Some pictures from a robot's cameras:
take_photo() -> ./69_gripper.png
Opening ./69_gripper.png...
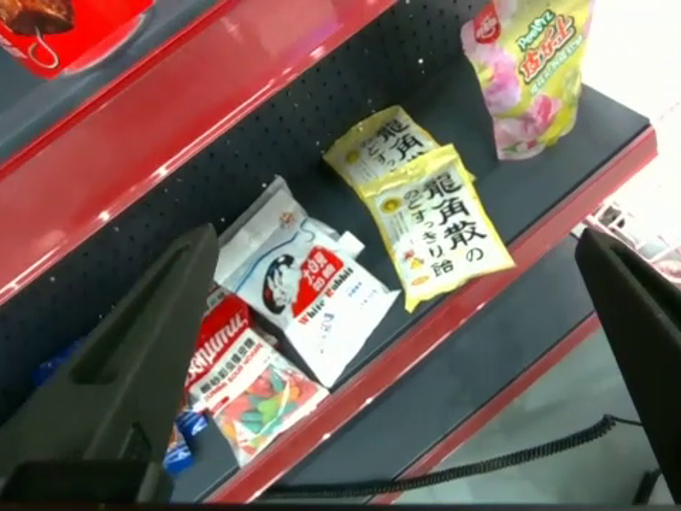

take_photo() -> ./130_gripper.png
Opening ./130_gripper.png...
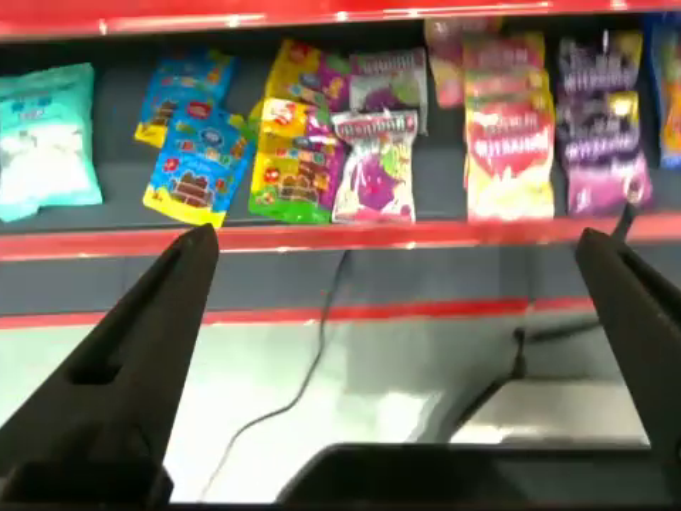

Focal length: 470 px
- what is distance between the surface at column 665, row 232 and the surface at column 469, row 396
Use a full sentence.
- A straight line from the surface at column 665, row 232 to the surface at column 469, row 396 would be 54.2 centimetres long.
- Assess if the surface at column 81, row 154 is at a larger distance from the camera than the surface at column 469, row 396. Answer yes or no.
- no
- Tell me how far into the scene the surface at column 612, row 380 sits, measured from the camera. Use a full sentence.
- The surface at column 612, row 380 sits 99.7 centimetres from the camera.
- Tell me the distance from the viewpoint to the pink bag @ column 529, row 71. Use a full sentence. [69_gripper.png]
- Looking through the camera, the pink bag @ column 529, row 71 is about 50.3 centimetres away.
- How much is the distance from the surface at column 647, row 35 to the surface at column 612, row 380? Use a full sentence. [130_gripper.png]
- As the crow flies, the surface at column 647, row 35 to the surface at column 612, row 380 is 71.4 centimetres.
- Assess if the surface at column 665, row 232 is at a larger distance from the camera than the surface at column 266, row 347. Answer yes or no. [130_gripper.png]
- no
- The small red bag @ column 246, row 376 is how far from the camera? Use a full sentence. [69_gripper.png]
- As far as I can tell, the small red bag @ column 246, row 376 is 54.3 centimetres from the camera.
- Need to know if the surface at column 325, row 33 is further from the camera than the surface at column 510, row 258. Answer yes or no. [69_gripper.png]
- no
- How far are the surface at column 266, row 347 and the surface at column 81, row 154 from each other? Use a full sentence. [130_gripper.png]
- The real-world distance between the surface at column 266, row 347 and the surface at column 81, row 154 is approximately 54.8 centimetres.
